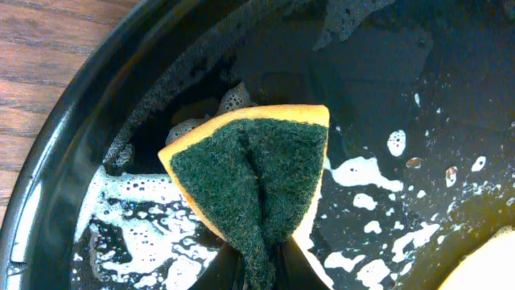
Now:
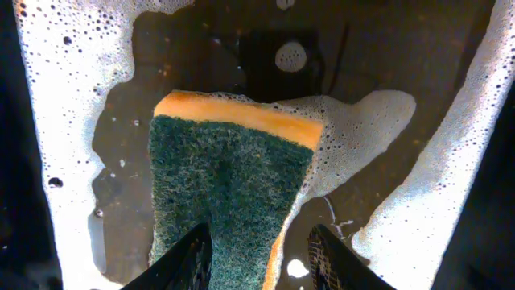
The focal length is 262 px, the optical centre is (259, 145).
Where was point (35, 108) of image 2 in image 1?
out of view
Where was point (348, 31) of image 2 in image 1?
moved
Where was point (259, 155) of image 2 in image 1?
moved
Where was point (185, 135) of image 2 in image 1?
moved
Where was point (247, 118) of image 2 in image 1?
moved
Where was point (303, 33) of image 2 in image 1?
moved
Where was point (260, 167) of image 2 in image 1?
moved
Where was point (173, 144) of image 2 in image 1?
moved
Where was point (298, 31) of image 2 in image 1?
moved
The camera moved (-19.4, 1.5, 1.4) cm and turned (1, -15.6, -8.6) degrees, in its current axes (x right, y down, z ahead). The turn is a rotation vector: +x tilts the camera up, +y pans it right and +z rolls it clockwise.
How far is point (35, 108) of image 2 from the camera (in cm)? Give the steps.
In image 1: out of view, so can't triangulate
Estimated depth ≈ 10.0 cm
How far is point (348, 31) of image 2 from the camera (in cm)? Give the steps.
In image 1: it moved, so can't triangulate
Estimated depth ≈ 9.0 cm
